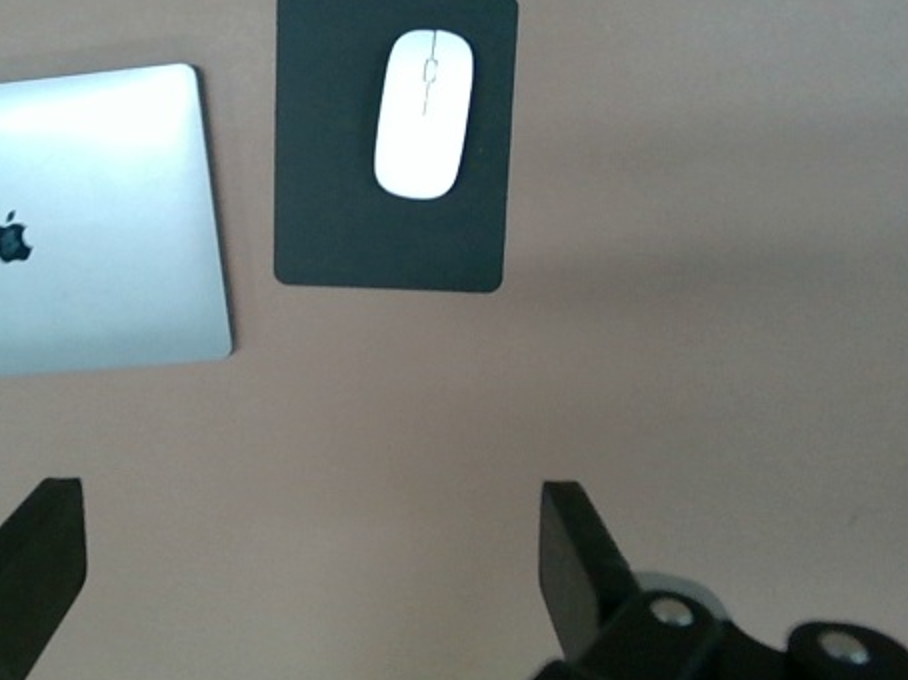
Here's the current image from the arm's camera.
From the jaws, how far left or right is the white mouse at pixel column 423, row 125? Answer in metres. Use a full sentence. The left/right gap between the gripper fingers and the white mouse at pixel column 423, row 125 measures 0.051 metres right.
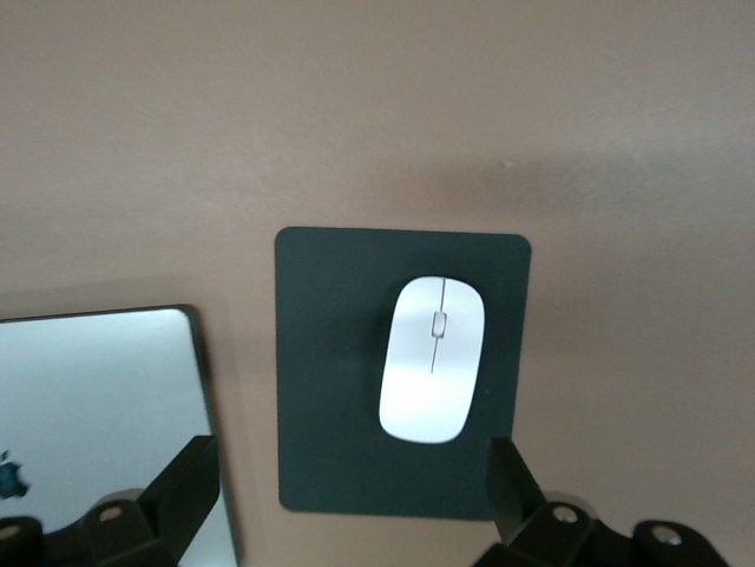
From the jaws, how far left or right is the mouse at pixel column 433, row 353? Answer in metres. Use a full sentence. The left/right gap between the gripper fingers and the mouse at pixel column 433, row 353 measures 0.043 metres right.
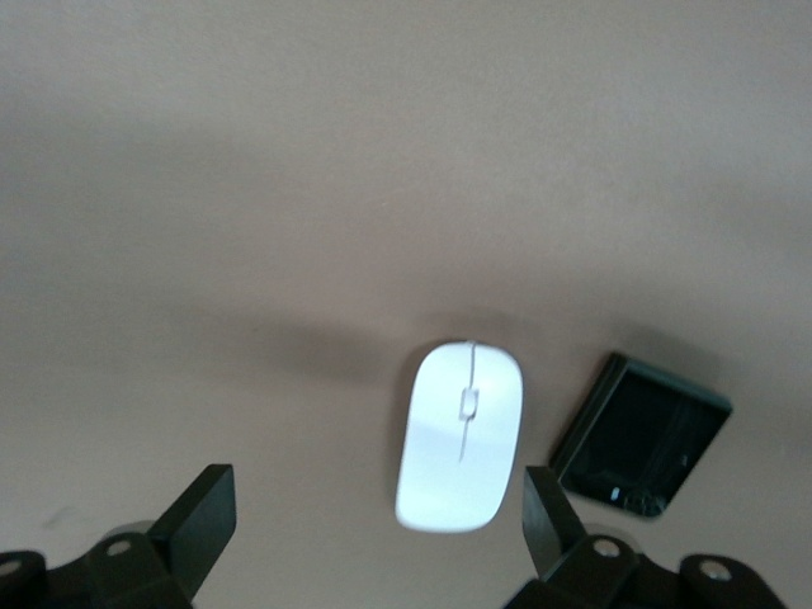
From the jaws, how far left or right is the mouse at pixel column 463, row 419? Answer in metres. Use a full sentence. The left/right gap between the gripper fingers and the mouse at pixel column 463, row 419 measures 0.037 metres right.
